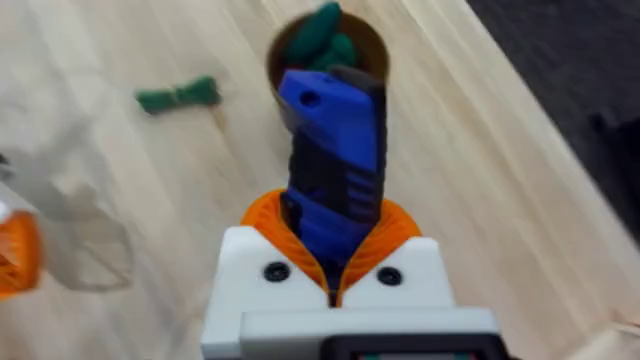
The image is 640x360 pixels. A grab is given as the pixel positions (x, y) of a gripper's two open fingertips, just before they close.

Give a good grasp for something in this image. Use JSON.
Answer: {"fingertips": [[170, 118], [176, 81]]}

